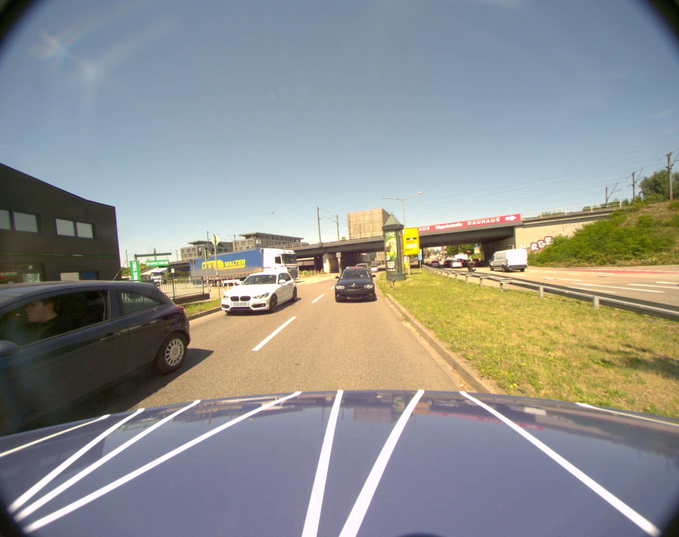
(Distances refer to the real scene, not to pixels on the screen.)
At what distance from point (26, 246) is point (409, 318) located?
20587mm

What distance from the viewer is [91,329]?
9.00ft

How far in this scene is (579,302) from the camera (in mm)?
6923

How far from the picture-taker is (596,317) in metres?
5.92

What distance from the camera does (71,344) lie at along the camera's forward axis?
8.49 ft

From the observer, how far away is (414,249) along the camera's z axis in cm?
2691

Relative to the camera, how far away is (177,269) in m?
65.5

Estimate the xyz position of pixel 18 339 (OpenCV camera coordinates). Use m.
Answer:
(-3.32, 0.71, 2.46)

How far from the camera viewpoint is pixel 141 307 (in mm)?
3330

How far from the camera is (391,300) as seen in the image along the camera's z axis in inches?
392

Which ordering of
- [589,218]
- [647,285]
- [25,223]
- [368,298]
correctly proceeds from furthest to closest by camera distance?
1. [589,218]
2. [25,223]
3. [647,285]
4. [368,298]

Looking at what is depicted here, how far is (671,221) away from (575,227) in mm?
8345

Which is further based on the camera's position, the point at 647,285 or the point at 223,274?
the point at 223,274

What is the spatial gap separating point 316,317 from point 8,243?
1753 centimetres

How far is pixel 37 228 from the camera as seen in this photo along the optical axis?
13859mm

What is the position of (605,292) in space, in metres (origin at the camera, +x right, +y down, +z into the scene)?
(12.17, 0.96, 10.97)

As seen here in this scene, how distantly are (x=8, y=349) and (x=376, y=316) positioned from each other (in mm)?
7018

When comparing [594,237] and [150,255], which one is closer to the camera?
[150,255]

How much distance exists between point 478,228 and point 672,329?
38.2 m

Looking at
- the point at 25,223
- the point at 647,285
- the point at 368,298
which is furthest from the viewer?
the point at 25,223

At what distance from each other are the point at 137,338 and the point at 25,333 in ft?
3.04

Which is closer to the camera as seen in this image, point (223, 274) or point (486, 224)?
point (223, 274)

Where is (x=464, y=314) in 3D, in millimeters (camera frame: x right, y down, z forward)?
(3606, 1252, 6951)
